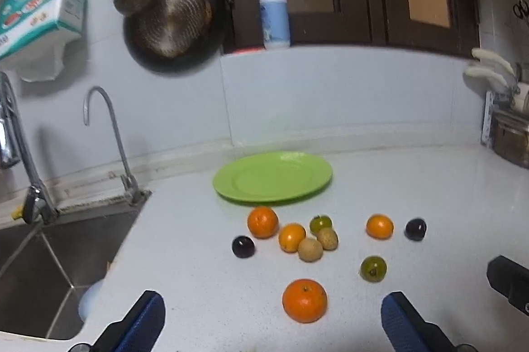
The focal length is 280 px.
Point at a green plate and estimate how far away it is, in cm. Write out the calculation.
Pixel: (269, 177)
Opposite edges: (212, 183), (332, 171)
Apparent size = sqrt((332 - 212)**2 + (183 - 171)**2) = 121 px
True size ~ 21.9 cm
Depth = focal length * true size / apparent size = 280 * 21.9 / 121 = 50.7 cm
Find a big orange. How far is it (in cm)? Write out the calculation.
Pixel: (304, 298)
Opposite edges: (282, 300), (326, 300)
Apparent size = 326 - 282 = 44 px
True size ~ 4.0 cm
Depth = focal length * true size / apparent size = 280 * 4.0 / 44 = 25.5 cm
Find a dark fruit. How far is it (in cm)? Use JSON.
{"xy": [242, 245], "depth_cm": 32.9}
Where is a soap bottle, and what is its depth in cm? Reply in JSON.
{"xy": [274, 14], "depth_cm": 47.1}
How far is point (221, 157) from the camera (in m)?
0.608
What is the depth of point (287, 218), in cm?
40.7
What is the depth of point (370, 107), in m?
0.593
